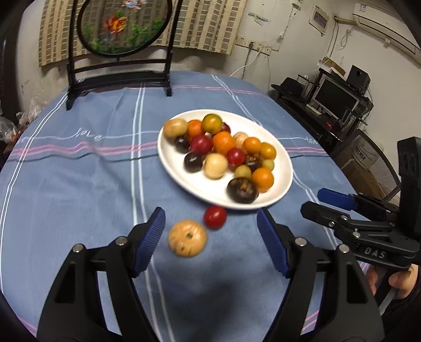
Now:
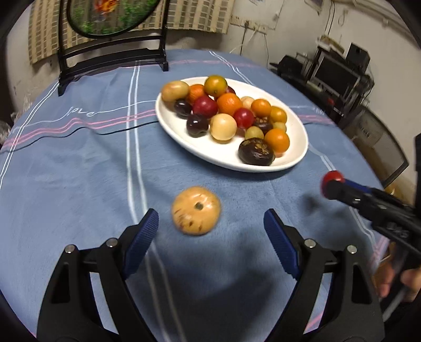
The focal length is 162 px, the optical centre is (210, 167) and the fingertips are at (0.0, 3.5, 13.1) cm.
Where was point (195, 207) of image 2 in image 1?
[186, 236]
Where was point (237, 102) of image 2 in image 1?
[231, 141]
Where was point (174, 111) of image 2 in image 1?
[174, 145]
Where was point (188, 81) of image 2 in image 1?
[188, 115]
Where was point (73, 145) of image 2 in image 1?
[82, 169]
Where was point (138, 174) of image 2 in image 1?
[141, 203]
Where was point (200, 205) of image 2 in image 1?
[190, 235]
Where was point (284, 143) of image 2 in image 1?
[268, 182]
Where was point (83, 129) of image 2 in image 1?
[92, 155]
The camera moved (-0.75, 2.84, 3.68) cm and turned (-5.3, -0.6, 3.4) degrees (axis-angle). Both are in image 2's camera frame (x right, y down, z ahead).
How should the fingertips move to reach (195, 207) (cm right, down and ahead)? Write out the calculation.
Match in image 1: (186, 236)
Lens distortion: too large to triangulate
Estimated depth ≈ 13.2 cm
Right of the camera ≈ -1.3 cm
Down from the camera ≈ 3.4 cm
From the fingertips = (right, down, depth) − fingertips = (-1.3, 3.4, 13.2) − (0.0, 3.5, 13.1) = (-1.3, -0.1, 0.1) cm
If I closed now, would that point be between the fingertips? yes
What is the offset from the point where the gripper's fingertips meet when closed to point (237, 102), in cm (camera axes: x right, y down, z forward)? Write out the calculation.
Match in image 1: (231, 141)
Lens distortion: too large to triangulate
Estimated depth ≈ 23.6 cm
Right of the camera ≈ 4.3 cm
Down from the camera ≈ -10.2 cm
From the fingertips = (right, down, depth) − fingertips = (4.3, -10.2, 23.6) − (0.0, 3.5, 13.1) = (4.3, -13.7, 10.5) cm
If I closed now, would that point be between the fingertips? no
